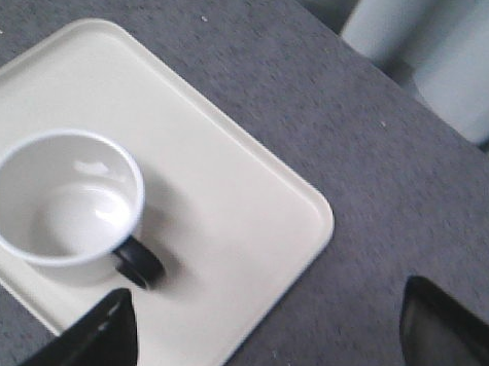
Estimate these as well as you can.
### Does the handle at 139,266 lie closer than 40 cm to the tips of the claw? Answer in JSON.
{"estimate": true}

### Along the gripper's pointing direction, how far is the fingertip plane from the mug at 64,195 (centimeters)? Answer in JSON.
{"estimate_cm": 27.3}

### The mug at 64,195 — left of the gripper or not? Answer in JSON.
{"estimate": true}

